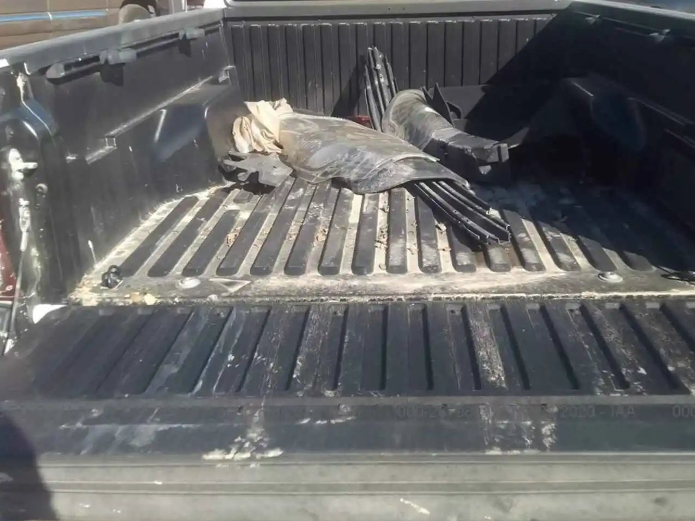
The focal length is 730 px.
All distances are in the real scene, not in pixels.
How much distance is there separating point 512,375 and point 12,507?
1.16 metres

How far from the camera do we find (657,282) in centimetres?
222

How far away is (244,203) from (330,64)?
4.07 ft

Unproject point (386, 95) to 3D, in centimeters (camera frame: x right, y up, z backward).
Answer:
(22, 92, -401)

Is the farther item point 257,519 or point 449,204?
point 449,204

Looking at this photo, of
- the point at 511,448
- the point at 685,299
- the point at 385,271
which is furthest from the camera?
the point at 385,271

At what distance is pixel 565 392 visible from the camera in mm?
1715

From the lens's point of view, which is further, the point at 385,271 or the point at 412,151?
the point at 412,151

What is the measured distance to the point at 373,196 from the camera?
324 cm

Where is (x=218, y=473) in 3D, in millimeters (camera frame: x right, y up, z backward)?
(-265, -440, -1573)

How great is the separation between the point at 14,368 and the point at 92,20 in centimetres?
803

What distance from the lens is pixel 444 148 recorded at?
144 inches

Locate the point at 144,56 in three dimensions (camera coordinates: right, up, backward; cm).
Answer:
(-81, 82, -294)

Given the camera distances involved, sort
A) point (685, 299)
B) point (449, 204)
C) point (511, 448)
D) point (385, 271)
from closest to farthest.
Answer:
point (511, 448) < point (685, 299) < point (385, 271) < point (449, 204)

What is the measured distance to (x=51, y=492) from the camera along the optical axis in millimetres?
1626

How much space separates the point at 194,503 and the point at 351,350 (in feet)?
1.82

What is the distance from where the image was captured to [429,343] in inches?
77.5

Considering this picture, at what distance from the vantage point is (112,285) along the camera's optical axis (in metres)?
2.35

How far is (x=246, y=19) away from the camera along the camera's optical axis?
3.96 metres

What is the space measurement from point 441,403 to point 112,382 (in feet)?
2.63

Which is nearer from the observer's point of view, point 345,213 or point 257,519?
point 257,519

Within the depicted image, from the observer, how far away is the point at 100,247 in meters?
2.48

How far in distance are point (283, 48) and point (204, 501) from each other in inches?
116
